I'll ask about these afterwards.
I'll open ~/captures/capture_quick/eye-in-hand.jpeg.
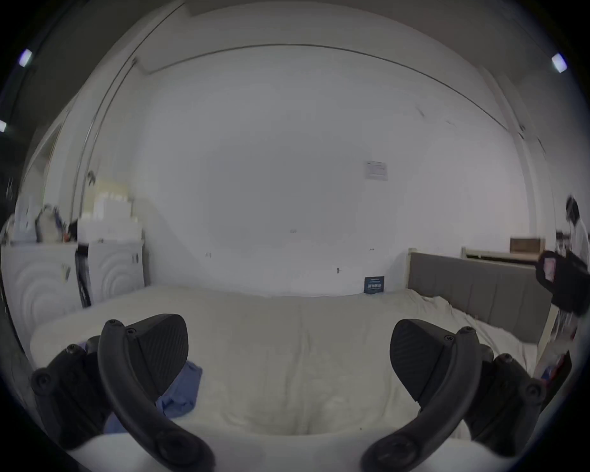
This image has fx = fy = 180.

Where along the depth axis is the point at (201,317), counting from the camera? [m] approx. 0.67 metres
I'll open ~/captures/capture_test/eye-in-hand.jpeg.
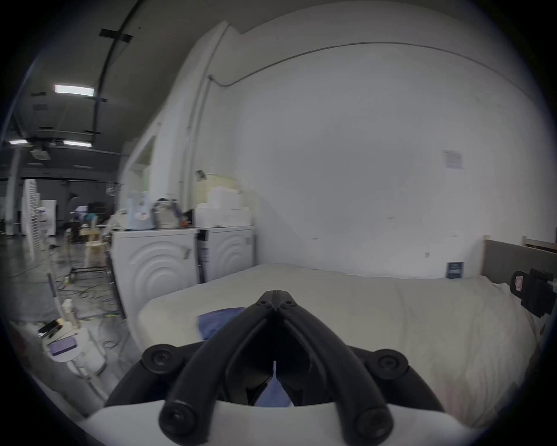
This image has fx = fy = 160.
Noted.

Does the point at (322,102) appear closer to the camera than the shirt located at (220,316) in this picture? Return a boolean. false
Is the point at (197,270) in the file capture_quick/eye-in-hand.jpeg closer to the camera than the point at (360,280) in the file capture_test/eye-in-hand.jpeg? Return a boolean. false
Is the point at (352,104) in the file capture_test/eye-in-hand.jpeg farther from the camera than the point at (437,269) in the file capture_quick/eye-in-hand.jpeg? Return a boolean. true
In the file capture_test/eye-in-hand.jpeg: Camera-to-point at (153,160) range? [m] approx. 1.89 metres
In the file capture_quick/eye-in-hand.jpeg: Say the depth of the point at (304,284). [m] approx. 1.29 metres
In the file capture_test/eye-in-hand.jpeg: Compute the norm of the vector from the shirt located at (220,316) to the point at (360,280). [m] approx. 0.93 metres
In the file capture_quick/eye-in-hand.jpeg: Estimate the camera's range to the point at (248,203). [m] approx. 1.27 metres
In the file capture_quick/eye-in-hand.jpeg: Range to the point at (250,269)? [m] approx. 1.28 metres
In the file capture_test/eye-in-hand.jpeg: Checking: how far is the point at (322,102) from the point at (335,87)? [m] approx. 0.25 metres
